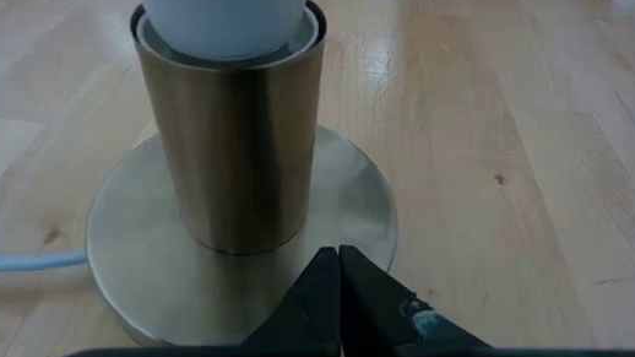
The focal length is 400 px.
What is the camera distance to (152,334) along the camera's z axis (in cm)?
10.5

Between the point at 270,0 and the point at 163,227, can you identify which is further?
the point at 163,227

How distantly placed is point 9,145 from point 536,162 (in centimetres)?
22.7

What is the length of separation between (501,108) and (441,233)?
0.313ft

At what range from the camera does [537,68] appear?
240 millimetres

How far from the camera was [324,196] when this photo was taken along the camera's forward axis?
145 millimetres

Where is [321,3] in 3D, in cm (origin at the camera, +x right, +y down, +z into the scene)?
(0.3, -12.0, 27.7)

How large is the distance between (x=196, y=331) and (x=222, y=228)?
0.029 m

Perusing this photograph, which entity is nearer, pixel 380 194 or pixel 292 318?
pixel 292 318

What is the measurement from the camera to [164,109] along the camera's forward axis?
0.088 metres

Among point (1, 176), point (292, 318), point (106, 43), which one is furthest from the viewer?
point (106, 43)

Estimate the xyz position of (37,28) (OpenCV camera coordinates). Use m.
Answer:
(-0.162, -0.086, 0.225)

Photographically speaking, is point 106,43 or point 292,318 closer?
point 292,318

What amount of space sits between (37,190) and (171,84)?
102 mm

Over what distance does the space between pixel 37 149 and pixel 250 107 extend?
12.8 cm

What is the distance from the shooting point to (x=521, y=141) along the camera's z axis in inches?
7.52

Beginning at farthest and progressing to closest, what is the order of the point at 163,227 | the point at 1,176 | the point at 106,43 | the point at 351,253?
the point at 106,43 → the point at 1,176 → the point at 163,227 → the point at 351,253

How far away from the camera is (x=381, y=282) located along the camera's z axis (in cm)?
8.2

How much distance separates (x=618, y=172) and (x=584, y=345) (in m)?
0.095

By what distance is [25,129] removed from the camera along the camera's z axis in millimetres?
167

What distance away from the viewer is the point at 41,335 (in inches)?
4.27

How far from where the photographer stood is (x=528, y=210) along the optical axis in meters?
0.160

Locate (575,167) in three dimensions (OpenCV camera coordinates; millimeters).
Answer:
(115, -5, 181)
